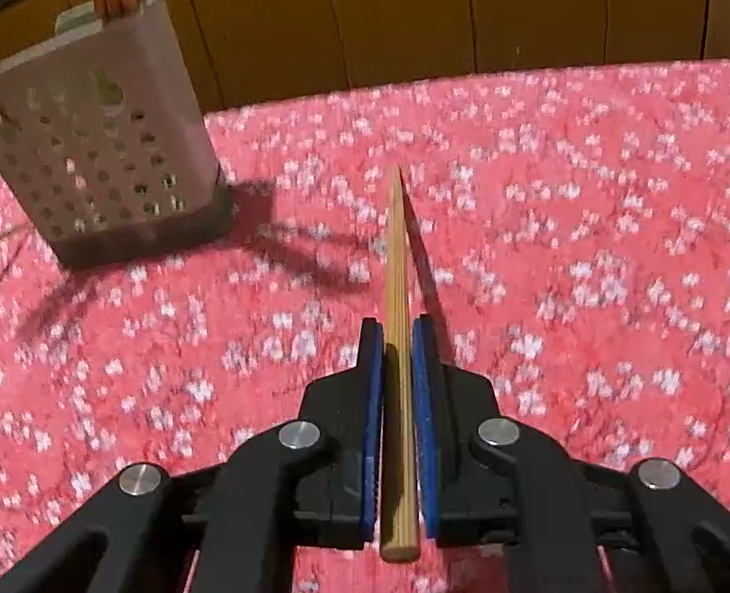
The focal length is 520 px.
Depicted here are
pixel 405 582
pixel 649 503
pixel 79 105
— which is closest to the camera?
pixel 649 503

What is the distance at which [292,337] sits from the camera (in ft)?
0.797

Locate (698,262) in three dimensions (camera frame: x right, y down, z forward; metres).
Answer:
(0.168, -0.011, 0.222)

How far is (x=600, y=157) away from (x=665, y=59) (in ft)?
4.894

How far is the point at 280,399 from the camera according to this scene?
0.221 meters

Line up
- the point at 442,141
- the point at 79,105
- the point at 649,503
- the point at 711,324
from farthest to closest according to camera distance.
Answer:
the point at 442,141 > the point at 79,105 > the point at 711,324 > the point at 649,503

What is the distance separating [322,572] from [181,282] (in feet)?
0.588

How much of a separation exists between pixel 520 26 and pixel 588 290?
1344 millimetres

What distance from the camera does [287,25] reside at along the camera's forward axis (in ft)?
4.165

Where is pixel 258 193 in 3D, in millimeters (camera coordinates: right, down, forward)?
(-70, -65, 327)

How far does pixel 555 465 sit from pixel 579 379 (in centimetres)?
13.7

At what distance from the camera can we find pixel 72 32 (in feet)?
0.649

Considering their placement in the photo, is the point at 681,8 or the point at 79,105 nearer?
the point at 79,105

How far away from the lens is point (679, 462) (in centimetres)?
16.3

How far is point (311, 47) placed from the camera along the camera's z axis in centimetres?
132.4

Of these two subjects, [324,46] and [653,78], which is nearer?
[653,78]

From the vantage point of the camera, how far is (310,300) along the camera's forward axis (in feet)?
0.846

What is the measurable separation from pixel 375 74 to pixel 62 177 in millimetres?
1294

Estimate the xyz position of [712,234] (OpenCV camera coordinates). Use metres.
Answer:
(0.186, -0.026, 0.231)

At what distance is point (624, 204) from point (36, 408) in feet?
1.126

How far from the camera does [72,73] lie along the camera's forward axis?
21.0 centimetres

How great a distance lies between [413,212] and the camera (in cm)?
28.8

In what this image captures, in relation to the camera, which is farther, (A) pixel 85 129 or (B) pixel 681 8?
(B) pixel 681 8
